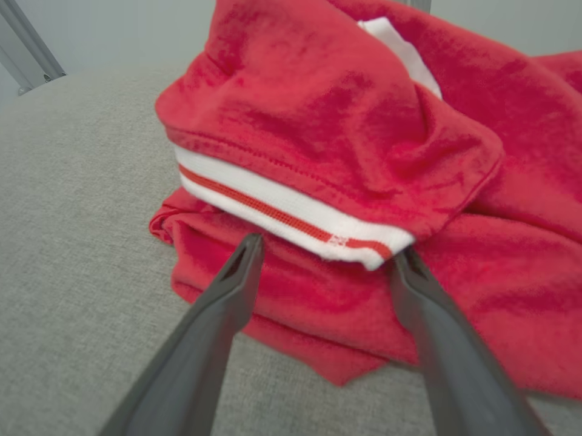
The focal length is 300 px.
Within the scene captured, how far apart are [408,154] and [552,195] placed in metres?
0.050

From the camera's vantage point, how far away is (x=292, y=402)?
0.330 feet

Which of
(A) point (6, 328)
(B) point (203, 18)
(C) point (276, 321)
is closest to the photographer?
(C) point (276, 321)

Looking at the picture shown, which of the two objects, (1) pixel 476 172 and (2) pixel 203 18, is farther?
(2) pixel 203 18

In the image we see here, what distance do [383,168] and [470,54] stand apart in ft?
0.198

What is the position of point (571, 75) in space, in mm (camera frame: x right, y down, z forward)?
(113, -57, 109)

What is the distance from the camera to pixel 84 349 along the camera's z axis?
5.17 inches

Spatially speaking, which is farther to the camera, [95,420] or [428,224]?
[95,420]

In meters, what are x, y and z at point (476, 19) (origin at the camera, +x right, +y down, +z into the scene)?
(0.299, -0.323, 0.454)

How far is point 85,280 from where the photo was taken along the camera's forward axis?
15.5cm

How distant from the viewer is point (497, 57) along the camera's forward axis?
0.102m

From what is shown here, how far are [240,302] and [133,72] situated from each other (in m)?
0.387

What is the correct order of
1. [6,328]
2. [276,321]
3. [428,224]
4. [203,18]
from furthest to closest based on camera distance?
[203,18], [6,328], [276,321], [428,224]

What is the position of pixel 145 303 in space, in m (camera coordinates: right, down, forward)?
(-0.065, 0.038, 0.138)

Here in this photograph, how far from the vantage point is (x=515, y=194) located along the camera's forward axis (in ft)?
0.303

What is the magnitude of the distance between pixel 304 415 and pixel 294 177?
0.078 meters

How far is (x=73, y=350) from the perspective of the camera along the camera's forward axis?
0.434 feet

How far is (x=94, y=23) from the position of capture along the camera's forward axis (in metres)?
0.770

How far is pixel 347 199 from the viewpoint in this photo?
0.305 ft

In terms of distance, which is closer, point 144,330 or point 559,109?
point 559,109

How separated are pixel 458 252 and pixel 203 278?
0.091m

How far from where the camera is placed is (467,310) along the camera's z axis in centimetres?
8.6

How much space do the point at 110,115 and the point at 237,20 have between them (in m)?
0.223
